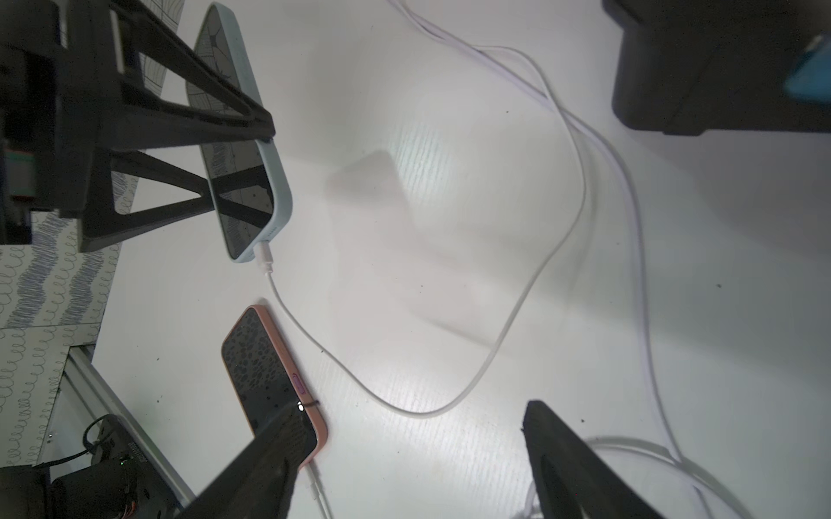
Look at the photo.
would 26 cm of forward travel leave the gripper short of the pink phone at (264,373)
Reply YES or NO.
NO
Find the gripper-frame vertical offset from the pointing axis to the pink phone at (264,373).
You'd move 13.4 cm down.
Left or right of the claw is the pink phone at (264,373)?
From what I can see, left.
